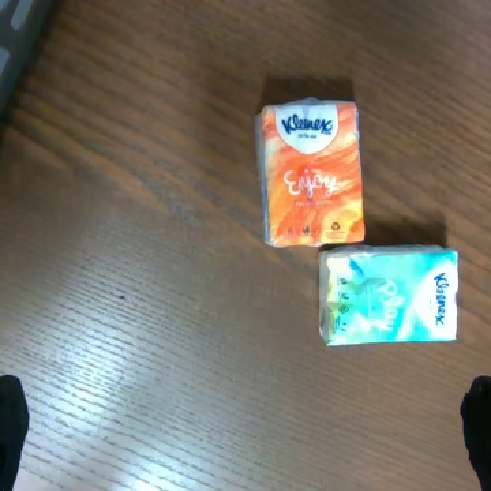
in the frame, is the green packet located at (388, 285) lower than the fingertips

No.

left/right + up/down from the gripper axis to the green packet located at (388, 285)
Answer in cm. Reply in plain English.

Aligning the claw with the green packet located at (388, 285) in gripper coordinates takes 7.9 centimeters right and 5.1 centimeters down.

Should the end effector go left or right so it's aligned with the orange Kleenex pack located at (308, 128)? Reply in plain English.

To line up with the orange Kleenex pack located at (308, 128), the gripper must shift right.

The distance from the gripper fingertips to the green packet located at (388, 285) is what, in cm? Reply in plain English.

The gap from the gripper tips to the green packet located at (388, 285) is around 16.3 centimeters.

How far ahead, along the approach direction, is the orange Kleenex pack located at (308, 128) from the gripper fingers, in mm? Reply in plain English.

Only counting the approach direction, the orange Kleenex pack located at (308, 128) is forward of the fingertip plane by 162 millimeters.

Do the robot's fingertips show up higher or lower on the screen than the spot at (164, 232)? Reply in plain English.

The robot's fingertips are lower in the frame.

